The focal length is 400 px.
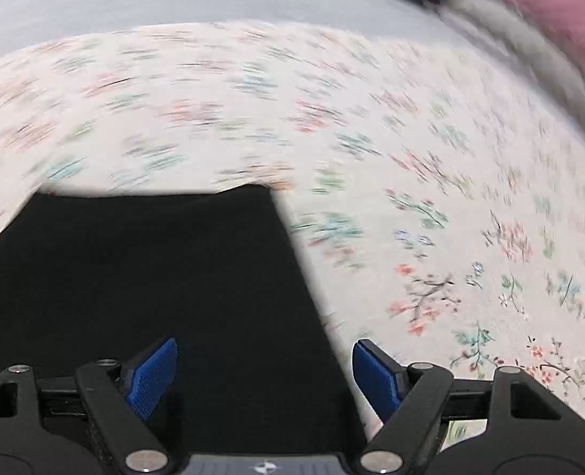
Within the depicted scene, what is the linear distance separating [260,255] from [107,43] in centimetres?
35.6

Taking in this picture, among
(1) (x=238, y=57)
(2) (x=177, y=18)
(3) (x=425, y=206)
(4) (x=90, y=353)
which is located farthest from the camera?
(2) (x=177, y=18)

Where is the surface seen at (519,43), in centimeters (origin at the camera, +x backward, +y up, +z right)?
(-61.1, 37.5, 43.8)

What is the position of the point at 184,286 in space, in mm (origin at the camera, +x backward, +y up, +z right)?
(-207, -26, -57)

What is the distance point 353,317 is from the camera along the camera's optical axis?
0.214 metres

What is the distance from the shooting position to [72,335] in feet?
0.577

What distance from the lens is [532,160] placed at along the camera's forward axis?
0.388 metres

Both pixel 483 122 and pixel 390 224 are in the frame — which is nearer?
pixel 390 224

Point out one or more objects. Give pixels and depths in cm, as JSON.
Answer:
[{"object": "floral bedspread", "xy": [438, 188], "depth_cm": 30.8}, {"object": "black pants", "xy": [107, 295], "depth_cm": 19.4}]

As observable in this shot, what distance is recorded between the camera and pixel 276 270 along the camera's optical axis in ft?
0.718

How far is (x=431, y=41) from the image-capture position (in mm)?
615

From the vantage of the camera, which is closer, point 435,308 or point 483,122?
point 435,308

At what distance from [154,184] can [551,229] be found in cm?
33.4

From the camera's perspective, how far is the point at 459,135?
1.238 ft

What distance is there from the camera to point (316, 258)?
0.237 meters

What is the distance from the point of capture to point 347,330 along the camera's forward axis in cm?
20.7

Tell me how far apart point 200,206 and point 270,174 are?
0.216 feet

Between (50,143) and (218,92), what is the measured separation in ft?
0.514
